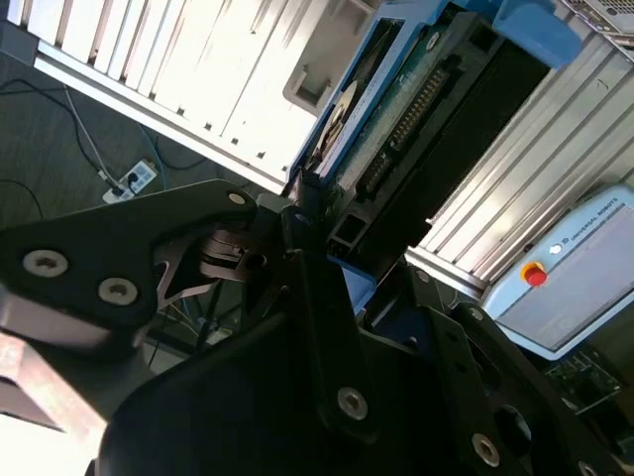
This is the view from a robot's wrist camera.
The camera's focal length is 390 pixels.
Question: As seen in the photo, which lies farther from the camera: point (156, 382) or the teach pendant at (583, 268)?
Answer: the teach pendant at (583, 268)

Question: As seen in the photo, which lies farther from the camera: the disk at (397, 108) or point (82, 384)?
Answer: the disk at (397, 108)

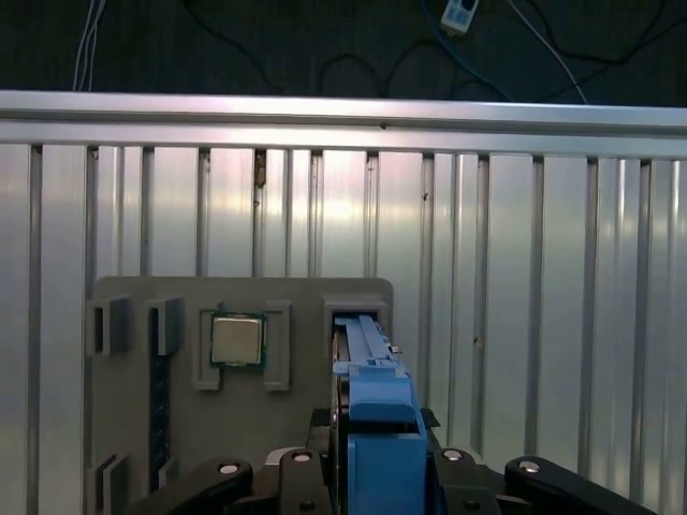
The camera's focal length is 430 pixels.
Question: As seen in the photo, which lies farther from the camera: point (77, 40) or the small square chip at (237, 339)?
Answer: point (77, 40)

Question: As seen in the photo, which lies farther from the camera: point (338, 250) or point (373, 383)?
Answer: point (338, 250)

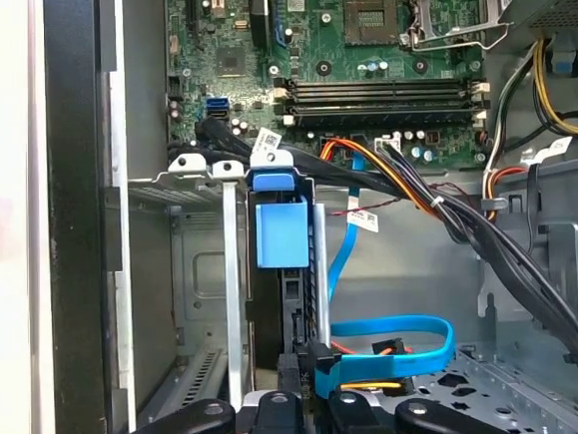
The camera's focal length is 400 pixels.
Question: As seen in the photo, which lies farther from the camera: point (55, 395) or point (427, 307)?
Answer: point (427, 307)

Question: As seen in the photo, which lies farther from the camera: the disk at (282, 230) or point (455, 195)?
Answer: point (455, 195)

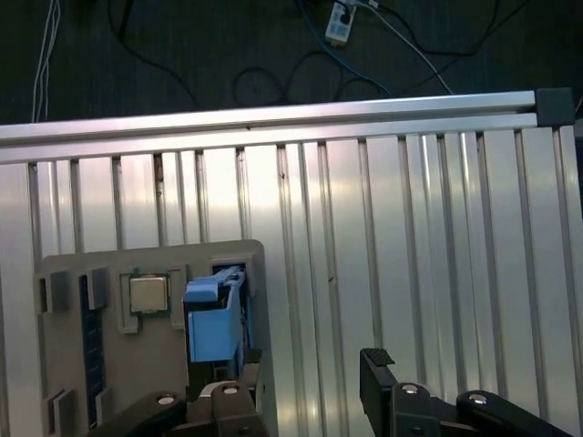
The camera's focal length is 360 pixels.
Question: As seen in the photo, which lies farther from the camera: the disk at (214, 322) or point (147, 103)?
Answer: point (147, 103)

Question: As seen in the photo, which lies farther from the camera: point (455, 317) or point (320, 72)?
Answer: point (320, 72)

